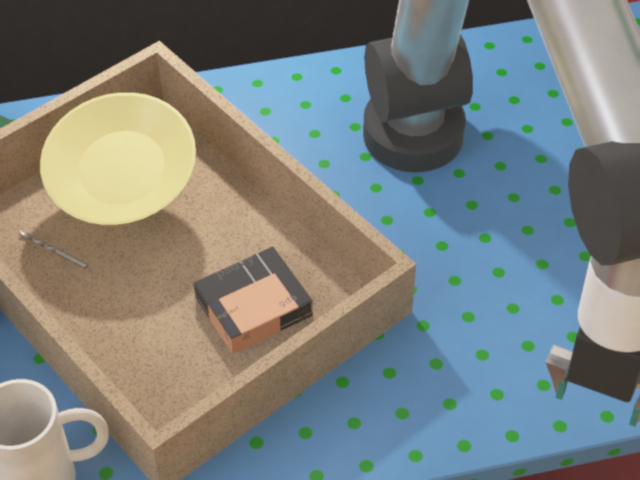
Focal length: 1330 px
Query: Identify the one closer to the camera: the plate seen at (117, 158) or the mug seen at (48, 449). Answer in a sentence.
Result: Pretty sure it's the mug.
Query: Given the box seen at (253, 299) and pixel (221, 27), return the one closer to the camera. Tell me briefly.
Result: Closer: the box seen at (253, 299)
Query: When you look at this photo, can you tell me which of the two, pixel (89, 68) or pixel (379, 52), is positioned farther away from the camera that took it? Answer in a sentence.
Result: That would be pixel (89, 68).
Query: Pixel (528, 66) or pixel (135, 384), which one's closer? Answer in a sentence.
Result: It looks like pixel (135, 384) is nearer.
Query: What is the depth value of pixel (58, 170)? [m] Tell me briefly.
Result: Close to 1.31 m.
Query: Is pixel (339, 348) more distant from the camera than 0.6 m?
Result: Yes.
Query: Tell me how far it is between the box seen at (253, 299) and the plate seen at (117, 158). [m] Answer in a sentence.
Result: That's roughly 0.21 m.
